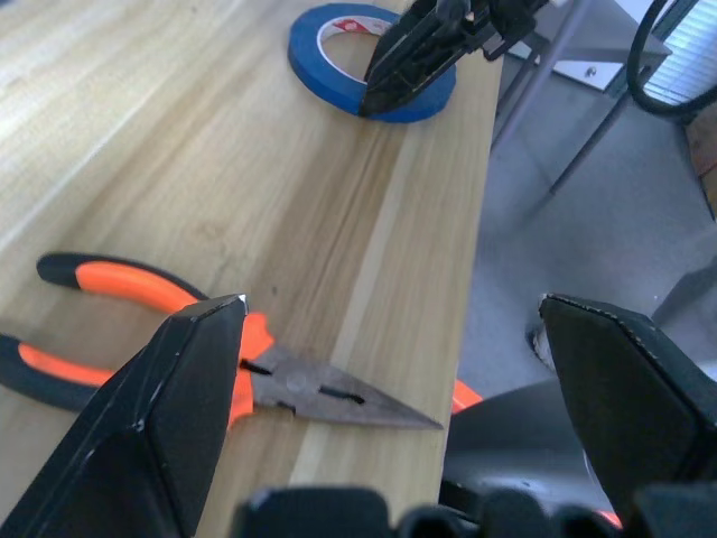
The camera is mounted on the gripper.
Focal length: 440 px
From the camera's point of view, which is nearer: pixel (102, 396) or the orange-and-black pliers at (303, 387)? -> Pixel (102, 396), it seems.
